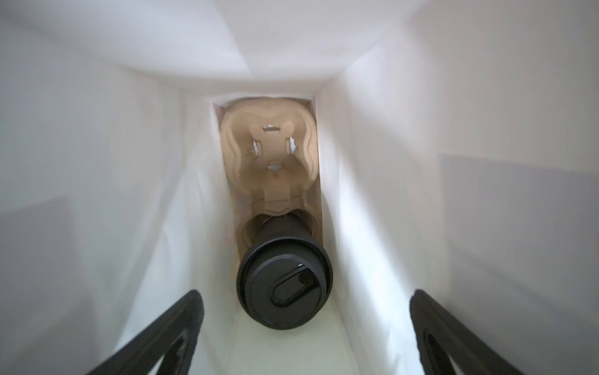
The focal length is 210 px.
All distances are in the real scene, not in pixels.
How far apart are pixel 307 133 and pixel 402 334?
179mm

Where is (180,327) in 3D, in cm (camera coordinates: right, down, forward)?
(-4.8, 5.1, 7.9)

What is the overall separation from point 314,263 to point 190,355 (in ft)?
0.372

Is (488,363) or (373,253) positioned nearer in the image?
(488,363)

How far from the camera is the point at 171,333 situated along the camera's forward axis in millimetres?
73

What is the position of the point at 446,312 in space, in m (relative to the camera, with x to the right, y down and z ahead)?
(0.052, 0.046, 0.079)

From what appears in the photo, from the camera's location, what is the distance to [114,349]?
0.330 feet

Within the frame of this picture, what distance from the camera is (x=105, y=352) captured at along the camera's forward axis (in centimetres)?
9.7

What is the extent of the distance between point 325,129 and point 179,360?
0.184 meters

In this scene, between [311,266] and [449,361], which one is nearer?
[449,361]

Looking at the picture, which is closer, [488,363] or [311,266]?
[488,363]

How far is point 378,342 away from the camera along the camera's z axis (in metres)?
0.145

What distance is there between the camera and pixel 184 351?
0.268 feet

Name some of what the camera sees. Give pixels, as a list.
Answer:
- brown pulp carrier [269, 146]

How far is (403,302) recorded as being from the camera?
0.114 m

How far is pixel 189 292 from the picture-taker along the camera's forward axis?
8.7 centimetres

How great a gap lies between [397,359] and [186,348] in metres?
0.116

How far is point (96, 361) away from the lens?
9.2 cm
